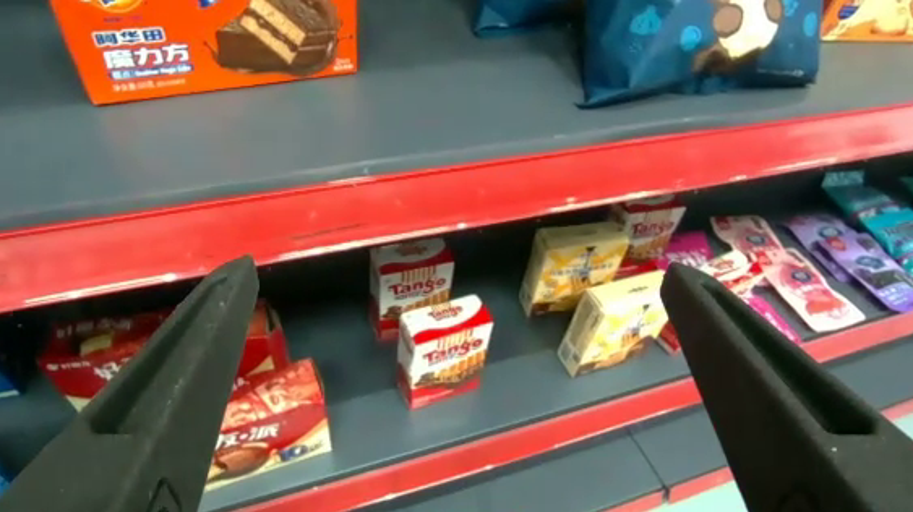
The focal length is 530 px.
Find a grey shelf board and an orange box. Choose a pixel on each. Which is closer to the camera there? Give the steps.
Grey shelf board: pixel (30, 159), depth ≈ 27.3 cm
Orange box: pixel (156, 47), depth ≈ 30.1 cm
Depths: 27.3 < 30.1
Closer: grey shelf board
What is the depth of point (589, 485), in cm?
93.5
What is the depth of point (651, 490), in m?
0.945
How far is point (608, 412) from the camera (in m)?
0.679
